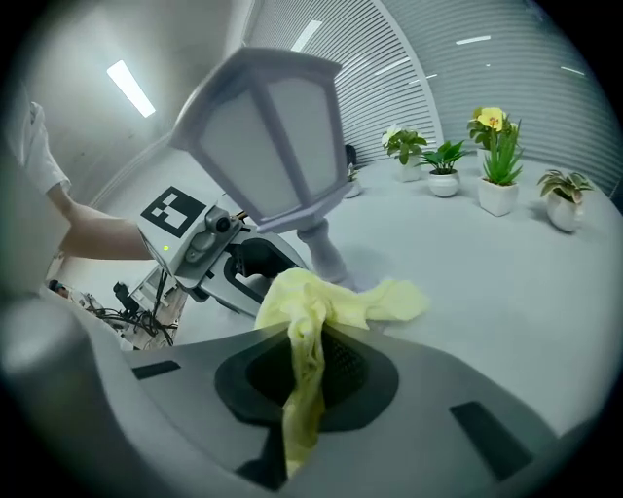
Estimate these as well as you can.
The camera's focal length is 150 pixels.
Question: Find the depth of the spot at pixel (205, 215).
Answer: 5.3 inches

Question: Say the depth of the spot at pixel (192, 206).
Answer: 5.0 inches

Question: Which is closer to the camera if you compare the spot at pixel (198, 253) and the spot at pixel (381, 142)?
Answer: the spot at pixel (198, 253)

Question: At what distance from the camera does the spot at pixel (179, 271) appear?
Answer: 4.7 inches

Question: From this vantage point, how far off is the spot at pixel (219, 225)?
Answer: 5.7 inches

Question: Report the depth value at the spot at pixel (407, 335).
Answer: 3.7 inches

